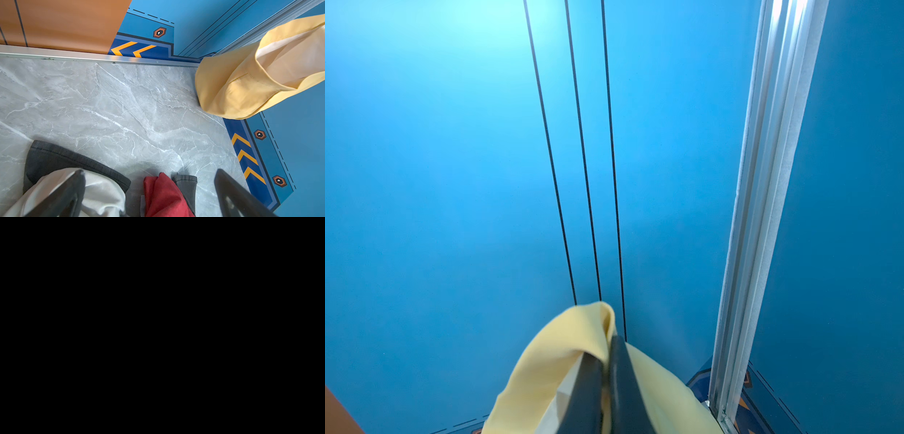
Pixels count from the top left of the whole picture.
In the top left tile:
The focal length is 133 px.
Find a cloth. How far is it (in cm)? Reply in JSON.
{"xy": [232, 91], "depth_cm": 40.3}
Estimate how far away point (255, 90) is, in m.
0.366
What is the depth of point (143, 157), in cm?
38.5
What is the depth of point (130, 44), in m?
0.444
